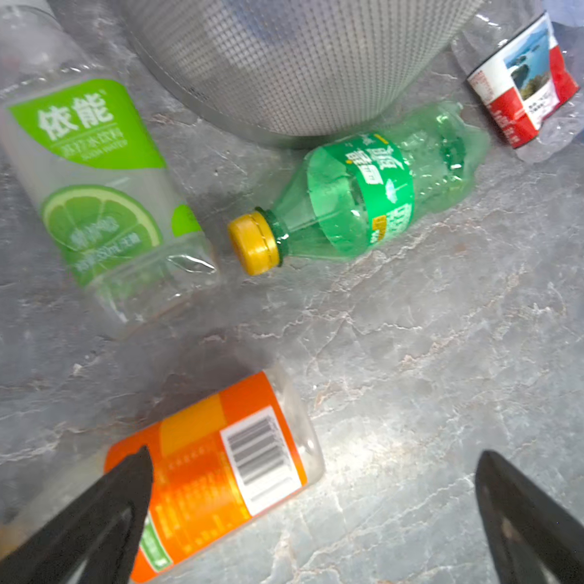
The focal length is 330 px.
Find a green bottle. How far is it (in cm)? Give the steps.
Location: (372, 181)
Edge pixels: (338, 141), (383, 240)
Size in pixels = √((383 - 338)² + (240 - 141)²) = 109 px
Physical size ≈ 5.5 cm
Depth = focal length × physical size / size in pixels = 330 × 5.5 / 109 = 16.7 cm
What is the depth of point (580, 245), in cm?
28.9
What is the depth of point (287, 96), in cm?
16.8
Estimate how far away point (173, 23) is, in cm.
15.0
